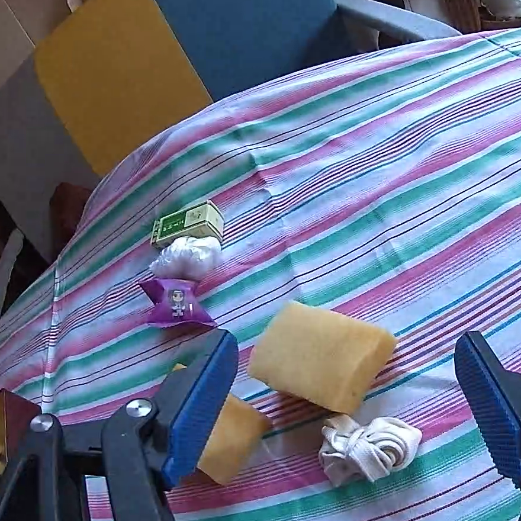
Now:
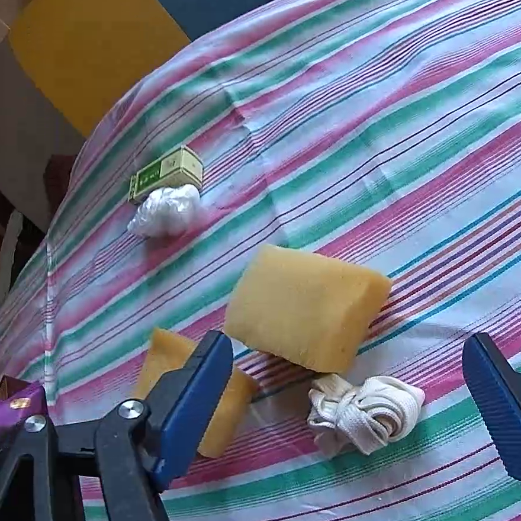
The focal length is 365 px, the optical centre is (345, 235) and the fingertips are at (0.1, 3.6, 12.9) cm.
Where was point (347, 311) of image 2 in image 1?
[359, 360]
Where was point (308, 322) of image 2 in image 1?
[325, 369]
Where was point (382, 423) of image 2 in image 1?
[387, 453]
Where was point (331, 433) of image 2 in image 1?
[340, 463]
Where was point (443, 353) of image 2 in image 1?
[439, 401]
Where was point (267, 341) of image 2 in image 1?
[289, 382]
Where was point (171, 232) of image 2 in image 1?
[191, 278]
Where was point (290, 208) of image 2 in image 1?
[308, 270]
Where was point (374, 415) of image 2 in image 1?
[381, 447]
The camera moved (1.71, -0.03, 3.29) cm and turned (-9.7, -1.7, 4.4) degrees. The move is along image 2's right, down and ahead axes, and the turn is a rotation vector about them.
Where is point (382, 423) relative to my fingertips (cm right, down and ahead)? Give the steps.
Same point in image 1: (387, 453)
Lens distortion: too large to triangulate
Depth by eye ≈ 13.6 cm
Right of the camera ≈ 1.5 cm
Down from the camera ≈ 7.7 cm
Offset = (right, down, depth) - fingertips = (1.5, 7.7, 13.6) - (0.1, 3.6, 12.9) = (1.4, 4.1, 0.7) cm
If I closed now, would that point be between the fingertips? no
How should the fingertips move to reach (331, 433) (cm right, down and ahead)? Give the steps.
Same point in image 1: (340, 463)
Lens distortion: too large to triangulate
Depth by eye ≈ 14.6 cm
Right of the camera ≈ -0.6 cm
Down from the camera ≈ 8.9 cm
Offset = (right, down, depth) - fingertips = (-0.6, 8.9, 14.6) - (0.1, 3.6, 12.9) = (-0.7, 5.3, 1.7) cm
If I closed now, would that point be between the fingertips? no
